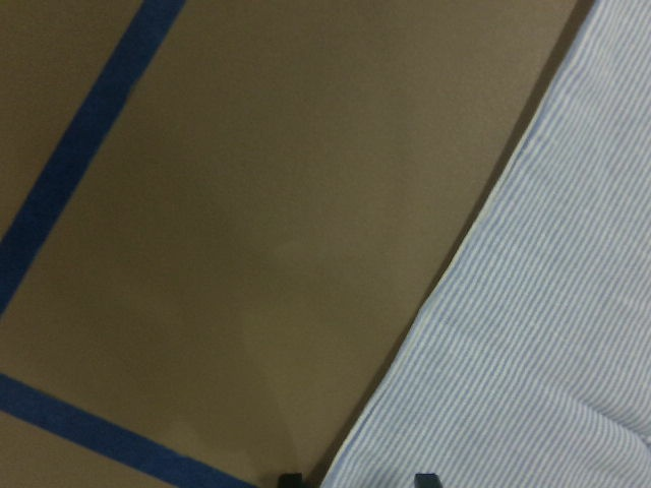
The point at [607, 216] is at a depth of 17 cm.
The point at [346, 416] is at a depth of 16 cm.
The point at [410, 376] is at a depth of 16 cm.
